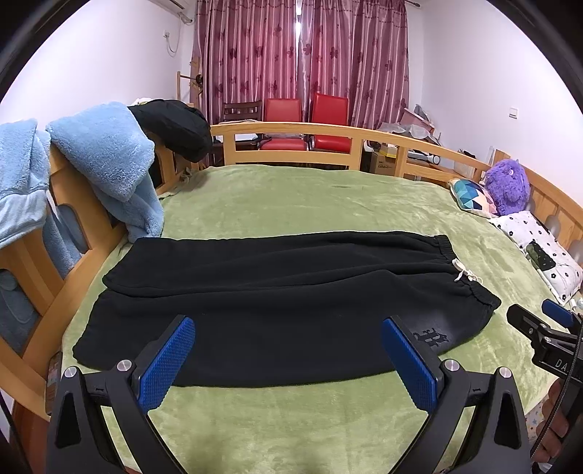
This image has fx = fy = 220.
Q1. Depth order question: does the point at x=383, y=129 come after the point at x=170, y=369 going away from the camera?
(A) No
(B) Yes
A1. (B)

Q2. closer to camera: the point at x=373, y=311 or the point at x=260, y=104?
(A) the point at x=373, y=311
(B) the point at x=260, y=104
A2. (A)

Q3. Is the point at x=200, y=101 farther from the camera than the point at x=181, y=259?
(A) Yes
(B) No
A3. (A)

